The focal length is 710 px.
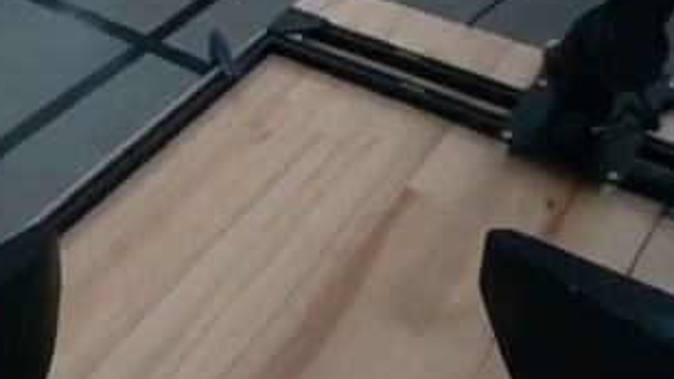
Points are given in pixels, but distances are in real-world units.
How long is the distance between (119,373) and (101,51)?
76.16 inches

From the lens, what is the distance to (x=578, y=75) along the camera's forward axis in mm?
754

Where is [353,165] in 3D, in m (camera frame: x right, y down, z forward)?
(0.015, -0.027, 0.778)

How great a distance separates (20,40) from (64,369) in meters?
2.082

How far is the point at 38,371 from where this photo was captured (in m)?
0.095

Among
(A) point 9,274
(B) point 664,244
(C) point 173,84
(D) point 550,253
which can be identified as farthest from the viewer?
(C) point 173,84

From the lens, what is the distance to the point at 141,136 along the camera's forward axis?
765 millimetres

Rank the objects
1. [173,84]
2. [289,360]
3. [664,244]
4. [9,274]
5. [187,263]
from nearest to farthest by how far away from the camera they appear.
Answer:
[9,274]
[289,360]
[187,263]
[664,244]
[173,84]

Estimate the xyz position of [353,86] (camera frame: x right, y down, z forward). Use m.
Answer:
(0.017, -0.125, 0.870)

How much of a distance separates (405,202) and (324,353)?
7.72 inches

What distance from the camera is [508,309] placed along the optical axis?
4.16 inches

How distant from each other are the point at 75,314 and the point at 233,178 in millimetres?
219

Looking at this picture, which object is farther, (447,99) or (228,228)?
(447,99)

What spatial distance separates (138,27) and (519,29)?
1327 mm

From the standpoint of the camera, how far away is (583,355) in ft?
0.293

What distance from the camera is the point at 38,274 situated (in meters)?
0.090

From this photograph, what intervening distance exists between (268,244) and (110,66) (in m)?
1.758

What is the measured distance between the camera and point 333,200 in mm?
740

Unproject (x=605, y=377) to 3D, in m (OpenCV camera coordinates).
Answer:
(0.029, 0.021, 0.086)

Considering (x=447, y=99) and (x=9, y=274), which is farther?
(x=447, y=99)

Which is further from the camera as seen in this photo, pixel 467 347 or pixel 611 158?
pixel 611 158

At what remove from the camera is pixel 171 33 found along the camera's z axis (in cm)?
240.7

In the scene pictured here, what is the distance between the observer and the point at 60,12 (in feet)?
8.124
